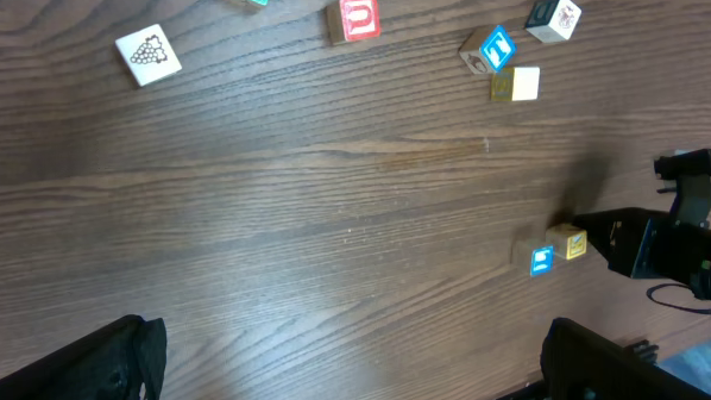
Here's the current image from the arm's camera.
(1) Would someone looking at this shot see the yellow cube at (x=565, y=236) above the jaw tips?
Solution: Yes.
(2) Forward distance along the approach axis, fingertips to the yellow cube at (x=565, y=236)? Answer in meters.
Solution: 0.312
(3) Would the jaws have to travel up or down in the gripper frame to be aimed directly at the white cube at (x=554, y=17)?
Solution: up
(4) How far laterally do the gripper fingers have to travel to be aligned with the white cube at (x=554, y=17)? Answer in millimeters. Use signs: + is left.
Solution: -200
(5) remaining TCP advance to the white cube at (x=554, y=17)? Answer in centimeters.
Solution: 32.1
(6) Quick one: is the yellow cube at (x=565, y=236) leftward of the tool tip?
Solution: No.
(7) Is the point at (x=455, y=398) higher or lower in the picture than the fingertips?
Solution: Lower.
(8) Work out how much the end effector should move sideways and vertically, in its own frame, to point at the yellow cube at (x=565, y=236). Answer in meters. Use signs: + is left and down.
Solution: (-0.263, 0.159)
